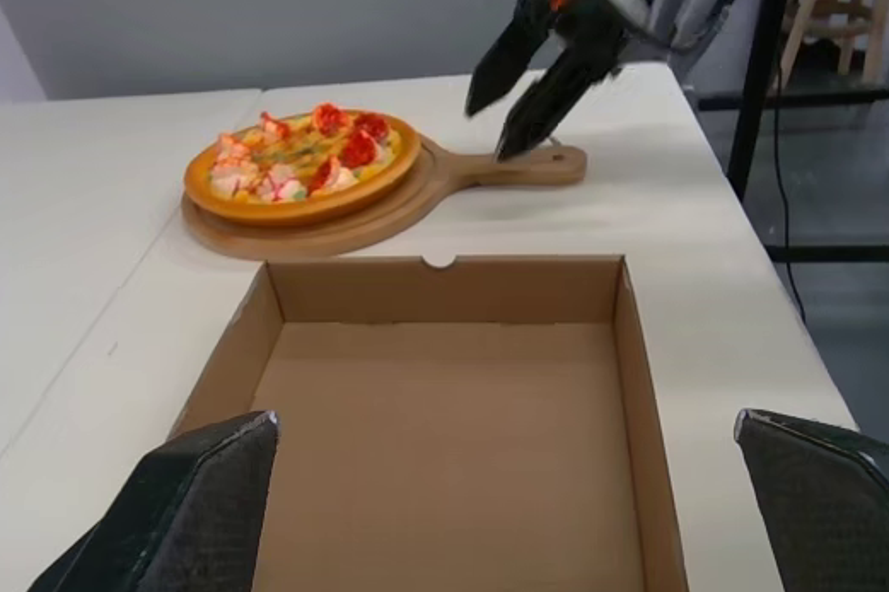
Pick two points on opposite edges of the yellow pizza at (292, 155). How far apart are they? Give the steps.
Actual span ≈ 14.3 cm
Edges: (210, 168), (401, 140)
Apparent span = sqrt((401 - 210)^2 + (168 - 140)^2) = 193 px
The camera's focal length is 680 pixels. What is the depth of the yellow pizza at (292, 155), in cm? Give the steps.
Distance = focal length * actual span / apparent span = 680 * 14.3 / 193 = 50.4 cm
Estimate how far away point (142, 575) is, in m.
0.059
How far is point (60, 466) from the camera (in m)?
0.337
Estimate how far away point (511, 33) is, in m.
0.424
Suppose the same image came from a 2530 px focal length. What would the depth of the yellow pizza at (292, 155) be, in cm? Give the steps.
Distance = focal length * actual span / apparent span = 2530 * 14.3 / 193 = 187.5 cm
